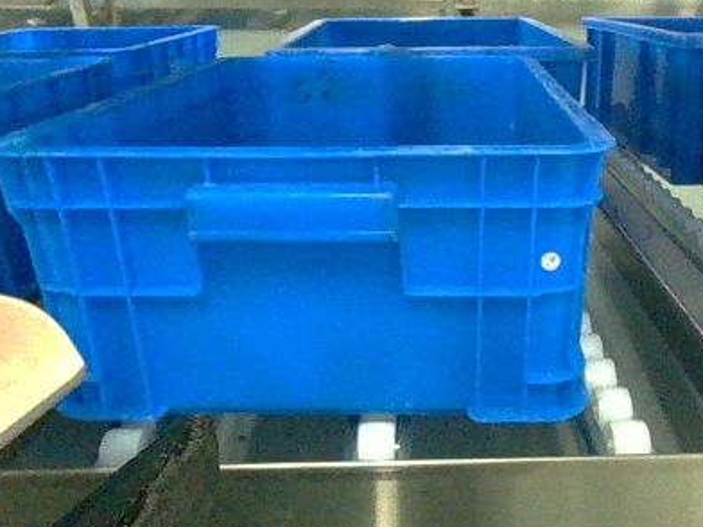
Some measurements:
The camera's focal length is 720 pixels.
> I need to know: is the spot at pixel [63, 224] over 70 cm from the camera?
Nope
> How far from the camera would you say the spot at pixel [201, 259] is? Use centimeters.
Roughly 38.9 cm from the viewpoint.
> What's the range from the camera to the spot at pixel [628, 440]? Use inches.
Roughly 15.6 in.
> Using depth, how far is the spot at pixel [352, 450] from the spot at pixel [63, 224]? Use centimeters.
19.8 cm
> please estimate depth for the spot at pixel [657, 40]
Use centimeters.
The camera is 81.9 cm from the spot at pixel [657, 40].
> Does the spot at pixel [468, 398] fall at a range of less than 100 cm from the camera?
Yep
